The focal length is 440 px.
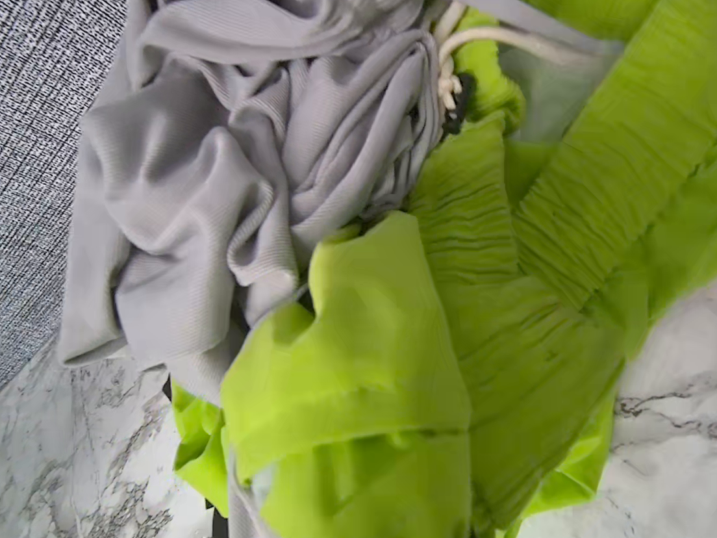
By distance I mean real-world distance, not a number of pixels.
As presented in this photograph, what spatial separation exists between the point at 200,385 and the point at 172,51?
0.115 m

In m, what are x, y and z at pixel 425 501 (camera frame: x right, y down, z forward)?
(0.012, 0.037, 0.072)

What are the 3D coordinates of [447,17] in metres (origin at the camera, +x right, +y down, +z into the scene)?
(0.036, -0.092, 0.172)

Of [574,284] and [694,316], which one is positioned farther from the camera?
[694,316]

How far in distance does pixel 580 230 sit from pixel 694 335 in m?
0.089

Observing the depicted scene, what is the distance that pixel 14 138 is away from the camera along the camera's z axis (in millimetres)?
535

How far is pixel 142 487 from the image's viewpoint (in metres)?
0.460

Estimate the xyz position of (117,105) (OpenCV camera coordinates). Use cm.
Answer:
(-8.0, -5.2, 17.2)

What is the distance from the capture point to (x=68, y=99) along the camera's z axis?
1.664 ft

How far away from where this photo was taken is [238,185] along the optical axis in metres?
0.155

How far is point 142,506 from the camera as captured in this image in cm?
45.2

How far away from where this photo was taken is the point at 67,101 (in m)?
0.508

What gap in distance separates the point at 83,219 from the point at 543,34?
187 mm

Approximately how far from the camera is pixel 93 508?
51.7cm

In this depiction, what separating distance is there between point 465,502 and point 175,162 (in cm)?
14.5

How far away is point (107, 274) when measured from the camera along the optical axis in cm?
17.9

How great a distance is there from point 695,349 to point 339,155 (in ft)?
0.570

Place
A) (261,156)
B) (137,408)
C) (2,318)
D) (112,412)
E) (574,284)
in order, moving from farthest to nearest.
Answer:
(2,318) → (112,412) → (137,408) → (261,156) → (574,284)

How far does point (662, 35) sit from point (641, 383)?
0.139 metres

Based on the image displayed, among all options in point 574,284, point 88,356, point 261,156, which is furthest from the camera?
point 88,356

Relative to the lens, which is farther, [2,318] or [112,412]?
[2,318]

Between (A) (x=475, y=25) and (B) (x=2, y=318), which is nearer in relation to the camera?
(A) (x=475, y=25)

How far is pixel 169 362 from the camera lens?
0.171m
